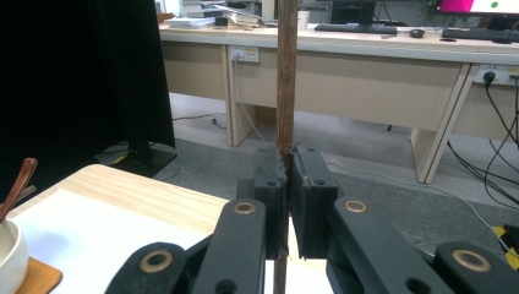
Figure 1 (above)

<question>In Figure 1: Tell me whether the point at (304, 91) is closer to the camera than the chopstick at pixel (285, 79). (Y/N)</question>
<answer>N.</answer>
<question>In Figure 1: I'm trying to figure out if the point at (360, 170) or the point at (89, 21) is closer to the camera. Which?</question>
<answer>point at (89, 21)</answer>
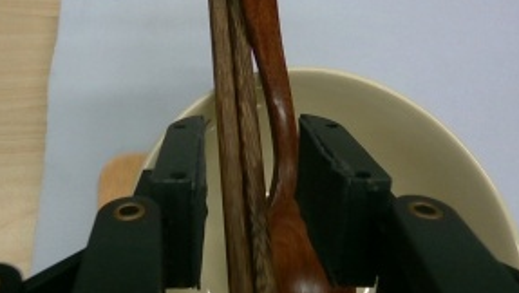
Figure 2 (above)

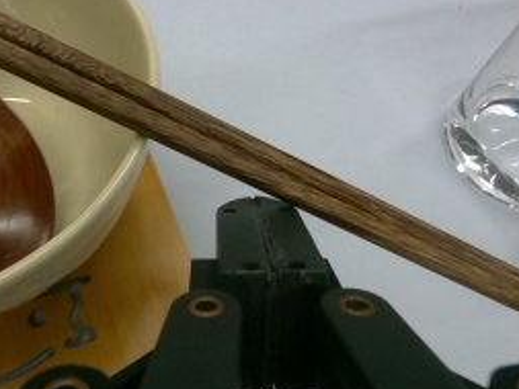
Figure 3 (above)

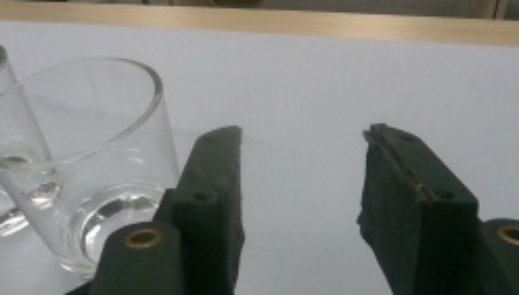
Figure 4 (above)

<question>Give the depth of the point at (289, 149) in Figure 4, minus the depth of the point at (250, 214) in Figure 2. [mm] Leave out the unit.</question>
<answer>186</answer>
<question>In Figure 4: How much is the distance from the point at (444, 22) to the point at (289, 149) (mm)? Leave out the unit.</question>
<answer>249</answer>
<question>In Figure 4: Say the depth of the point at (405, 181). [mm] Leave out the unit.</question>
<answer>80</answer>
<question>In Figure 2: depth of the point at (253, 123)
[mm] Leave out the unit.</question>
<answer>101</answer>
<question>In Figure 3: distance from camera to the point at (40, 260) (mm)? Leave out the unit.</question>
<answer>84</answer>
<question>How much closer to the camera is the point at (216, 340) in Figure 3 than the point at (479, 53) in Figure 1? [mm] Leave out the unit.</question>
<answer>1041</answer>
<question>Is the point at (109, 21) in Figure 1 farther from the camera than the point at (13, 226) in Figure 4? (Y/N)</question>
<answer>Y.</answer>
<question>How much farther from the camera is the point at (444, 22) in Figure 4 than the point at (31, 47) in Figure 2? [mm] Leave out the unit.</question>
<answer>203</answer>
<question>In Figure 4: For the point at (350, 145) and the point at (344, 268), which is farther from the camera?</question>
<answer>point at (350, 145)</answer>
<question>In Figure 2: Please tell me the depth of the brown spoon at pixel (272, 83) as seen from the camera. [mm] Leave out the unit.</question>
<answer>134</answer>
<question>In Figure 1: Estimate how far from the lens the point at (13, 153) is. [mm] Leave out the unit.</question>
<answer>1091</answer>
